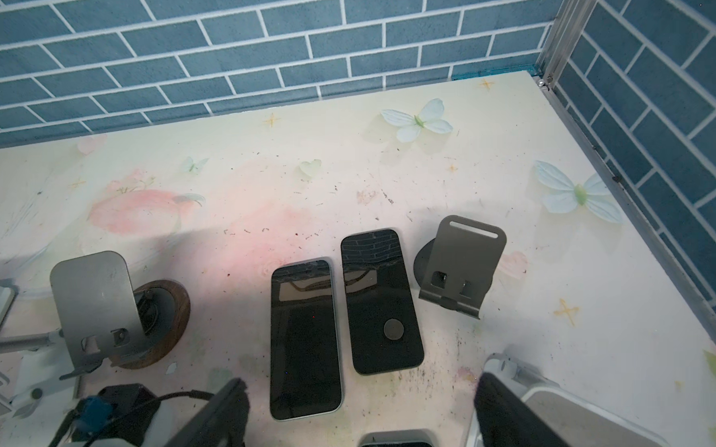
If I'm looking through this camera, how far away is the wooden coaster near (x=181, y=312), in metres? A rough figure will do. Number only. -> 0.31
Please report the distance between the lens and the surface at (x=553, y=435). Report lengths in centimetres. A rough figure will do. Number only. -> 6
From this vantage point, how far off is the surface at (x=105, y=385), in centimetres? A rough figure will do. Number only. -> 28
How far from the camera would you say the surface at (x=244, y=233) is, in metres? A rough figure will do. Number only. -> 0.37
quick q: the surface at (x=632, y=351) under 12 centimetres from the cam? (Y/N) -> N
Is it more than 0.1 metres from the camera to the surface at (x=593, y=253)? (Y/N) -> Y
